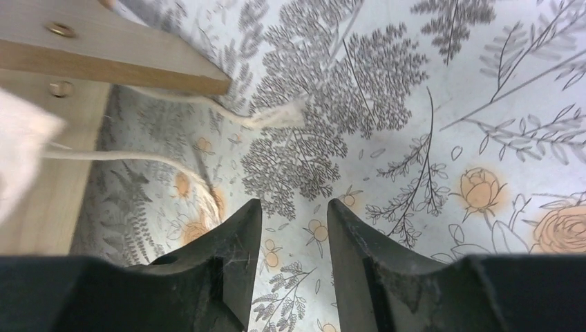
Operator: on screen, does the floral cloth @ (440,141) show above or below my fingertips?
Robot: Above
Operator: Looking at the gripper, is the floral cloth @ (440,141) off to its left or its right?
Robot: right
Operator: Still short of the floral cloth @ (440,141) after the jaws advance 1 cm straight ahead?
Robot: Yes
